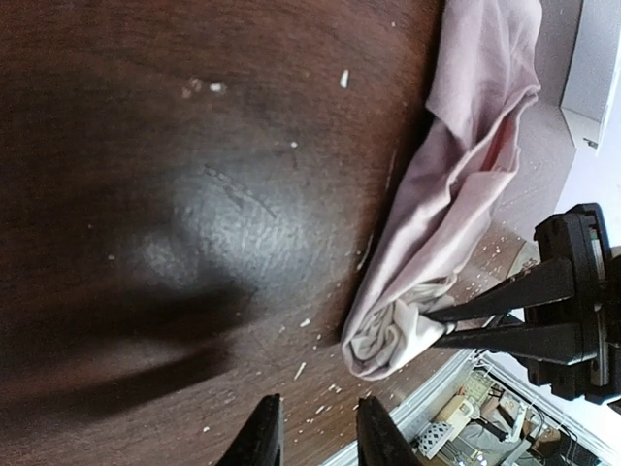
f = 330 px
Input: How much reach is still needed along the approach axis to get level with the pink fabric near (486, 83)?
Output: The forward distance from the fingertips along the tool axis to the pink fabric near (486, 83) is 2.3 inches.
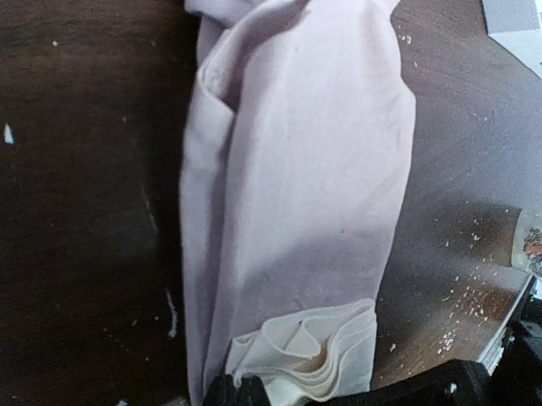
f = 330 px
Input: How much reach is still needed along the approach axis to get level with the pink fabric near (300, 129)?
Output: The forward distance from the fingertips along the tool axis to the pink fabric near (300, 129) is 1.4 inches.
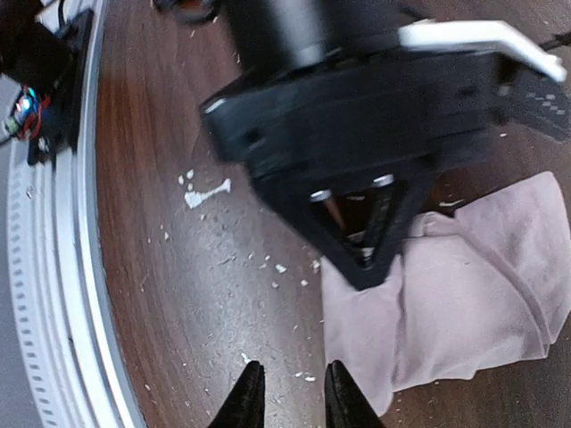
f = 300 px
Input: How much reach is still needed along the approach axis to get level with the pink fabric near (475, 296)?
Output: The forward distance from the fingertips along the tool axis to the pink fabric near (475, 296) is 1.6 inches.
